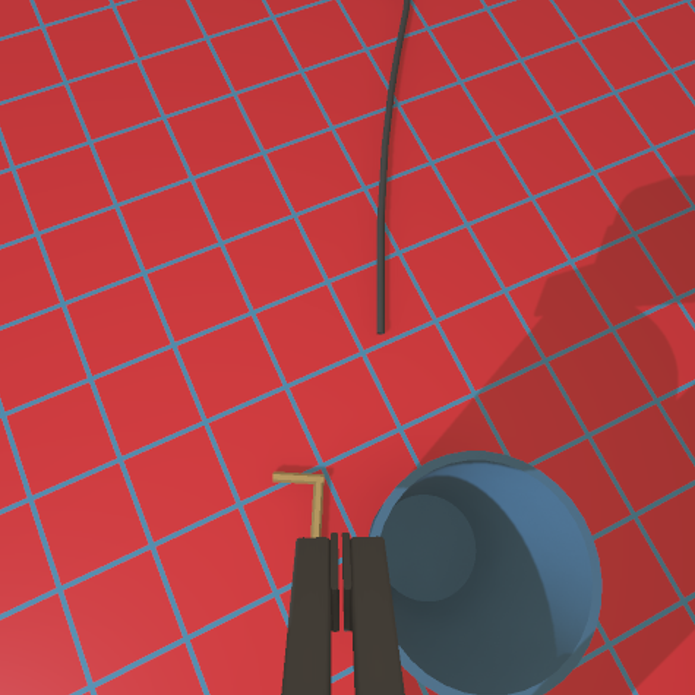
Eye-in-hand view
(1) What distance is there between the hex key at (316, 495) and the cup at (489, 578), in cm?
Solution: 8.0 cm
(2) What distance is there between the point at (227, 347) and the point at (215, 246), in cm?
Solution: 5.5 cm
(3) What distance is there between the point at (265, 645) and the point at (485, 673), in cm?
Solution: 9.8 cm
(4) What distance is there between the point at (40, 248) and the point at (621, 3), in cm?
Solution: 37.4 cm
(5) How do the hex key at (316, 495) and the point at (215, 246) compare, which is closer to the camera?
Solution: the hex key at (316, 495)
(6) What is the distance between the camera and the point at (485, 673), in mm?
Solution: 154 mm
